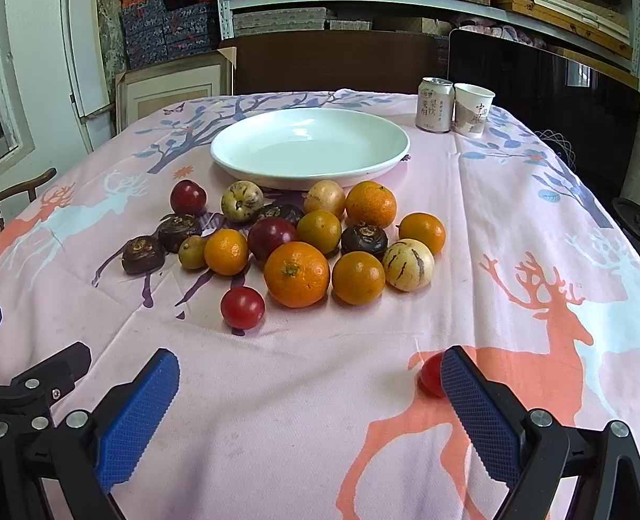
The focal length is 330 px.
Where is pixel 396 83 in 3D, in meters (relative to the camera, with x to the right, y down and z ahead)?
(0.303, -0.692, 1.121)

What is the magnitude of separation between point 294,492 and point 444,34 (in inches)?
58.68

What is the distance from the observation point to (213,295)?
0.244m

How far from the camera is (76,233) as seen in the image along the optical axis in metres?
0.304

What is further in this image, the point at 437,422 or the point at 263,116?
the point at 263,116

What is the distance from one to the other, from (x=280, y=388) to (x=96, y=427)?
13.2 cm

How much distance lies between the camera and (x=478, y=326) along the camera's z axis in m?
0.210

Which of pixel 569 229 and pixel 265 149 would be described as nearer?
pixel 569 229

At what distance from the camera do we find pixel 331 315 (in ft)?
0.745

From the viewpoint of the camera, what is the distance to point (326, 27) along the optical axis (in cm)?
109.3

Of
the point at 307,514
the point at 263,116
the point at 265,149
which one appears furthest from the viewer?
the point at 263,116

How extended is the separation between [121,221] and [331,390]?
0.999ft

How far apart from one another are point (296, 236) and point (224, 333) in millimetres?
91

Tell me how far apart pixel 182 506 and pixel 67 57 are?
5.468ft

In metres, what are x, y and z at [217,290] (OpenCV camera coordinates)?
(-0.080, 0.024, 0.247)

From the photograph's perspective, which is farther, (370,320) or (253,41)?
(253,41)

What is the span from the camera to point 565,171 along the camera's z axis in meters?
0.381

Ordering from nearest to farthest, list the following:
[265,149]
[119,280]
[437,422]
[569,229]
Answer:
[437,422] < [119,280] < [569,229] < [265,149]

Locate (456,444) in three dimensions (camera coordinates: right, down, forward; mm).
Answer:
(76, 102, 148)

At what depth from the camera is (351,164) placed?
391 millimetres

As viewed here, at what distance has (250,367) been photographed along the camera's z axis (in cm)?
19.4

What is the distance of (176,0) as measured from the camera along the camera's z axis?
1.115m

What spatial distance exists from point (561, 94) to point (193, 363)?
144.9 cm
